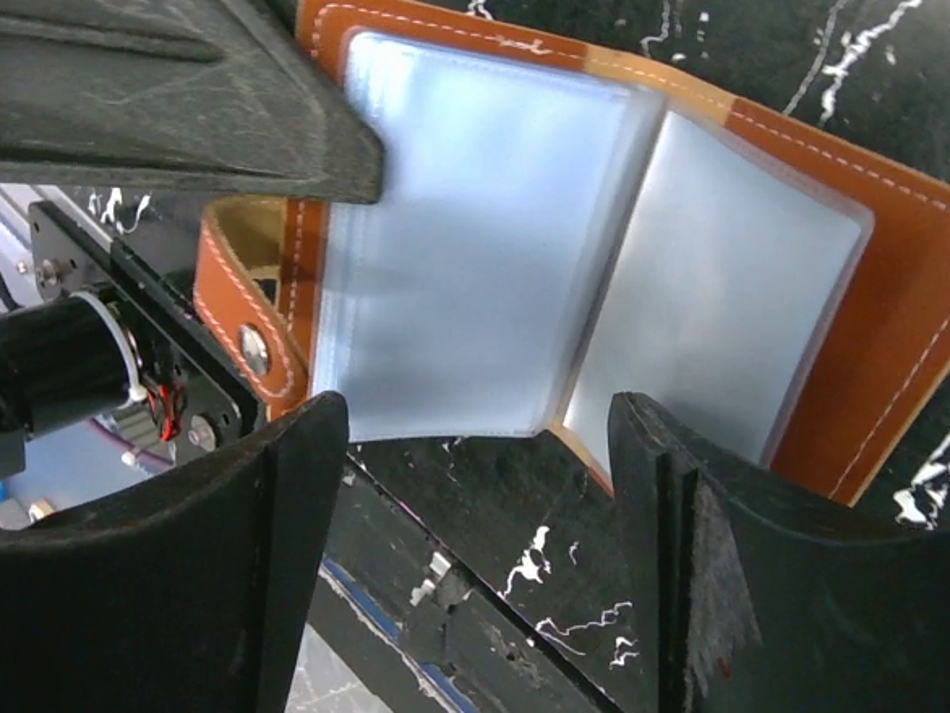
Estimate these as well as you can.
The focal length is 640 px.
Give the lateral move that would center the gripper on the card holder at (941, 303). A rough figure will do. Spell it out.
Right: eight centimetres.
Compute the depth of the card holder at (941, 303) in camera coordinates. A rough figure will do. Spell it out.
Ten centimetres.
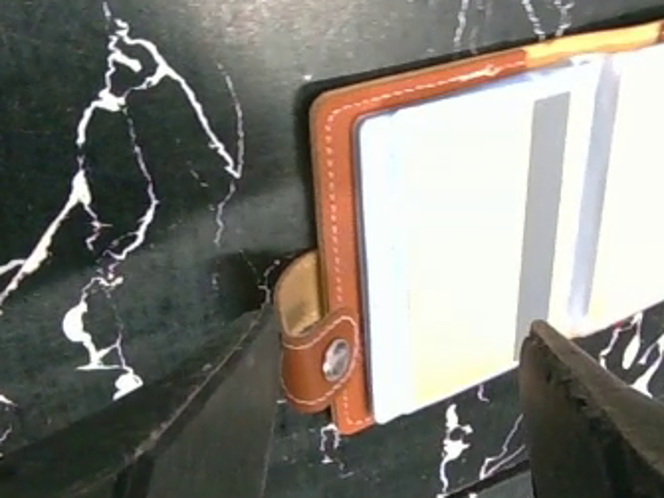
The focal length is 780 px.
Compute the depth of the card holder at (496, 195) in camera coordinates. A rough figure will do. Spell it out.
Twenty centimetres.
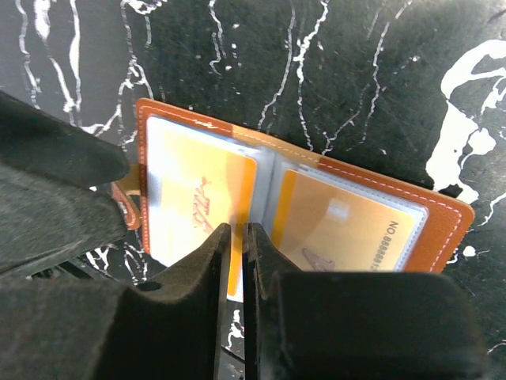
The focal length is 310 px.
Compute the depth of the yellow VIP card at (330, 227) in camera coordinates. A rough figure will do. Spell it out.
Thirteen centimetres.
